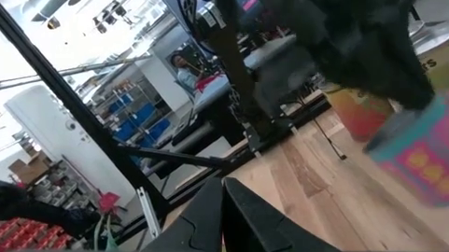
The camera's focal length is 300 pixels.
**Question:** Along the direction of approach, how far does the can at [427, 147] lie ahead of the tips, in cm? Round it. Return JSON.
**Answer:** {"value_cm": 11}

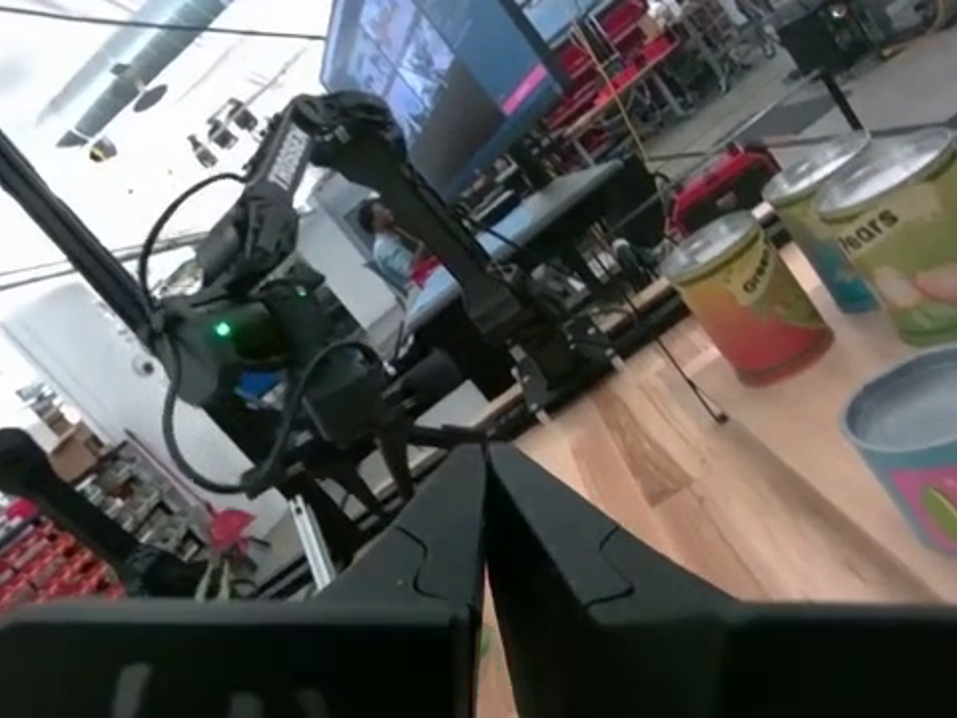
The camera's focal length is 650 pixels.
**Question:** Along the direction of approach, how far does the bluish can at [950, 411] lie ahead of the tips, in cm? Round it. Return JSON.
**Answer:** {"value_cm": 14}

